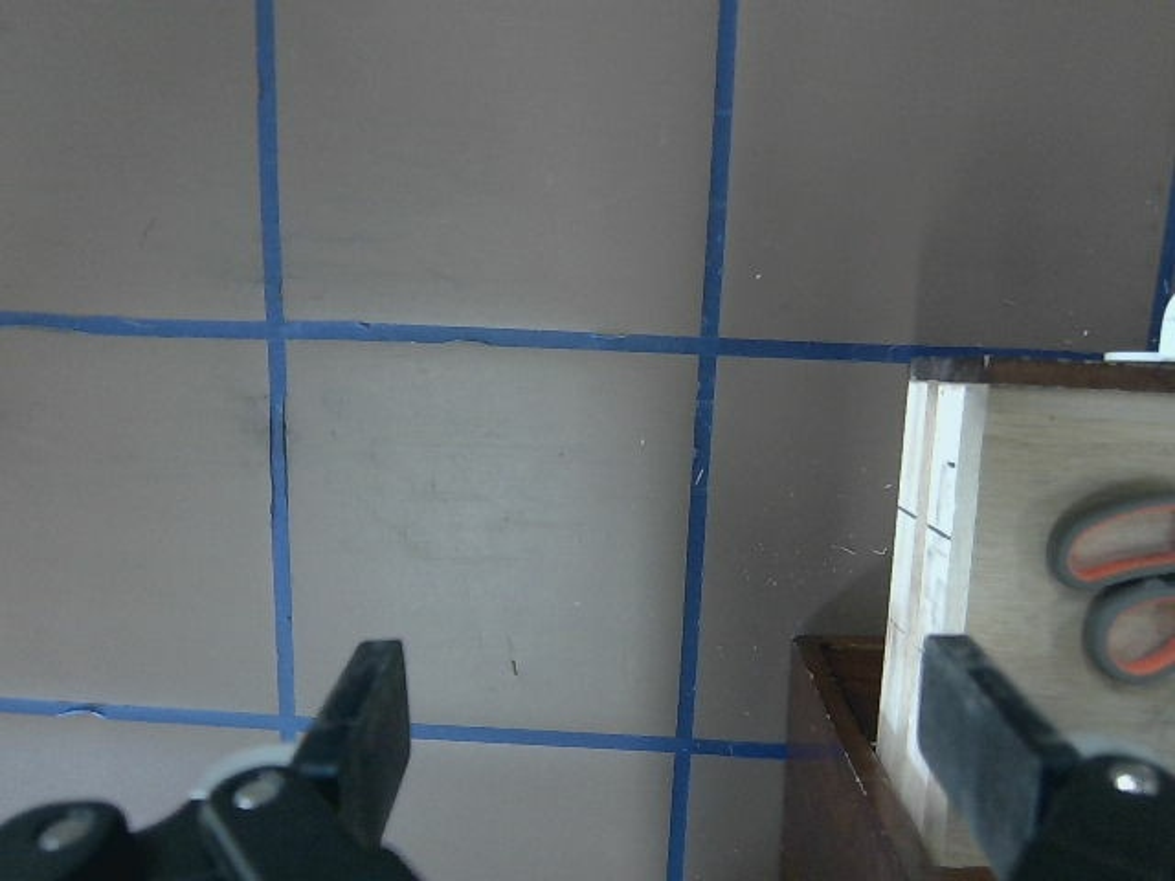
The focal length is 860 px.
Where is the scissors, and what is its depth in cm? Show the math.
Pixel: (1111, 551)
Edges: (1111, 505), (1111, 676)
Span in the image = 676 - 505 = 171 px
Actual span ≈ 7.3 cm
Distance = focal length · actual span / span in the image = 860 · 7.3 / 171 = 36.7 cm
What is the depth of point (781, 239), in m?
0.457
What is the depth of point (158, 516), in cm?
49.7
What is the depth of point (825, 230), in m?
0.456
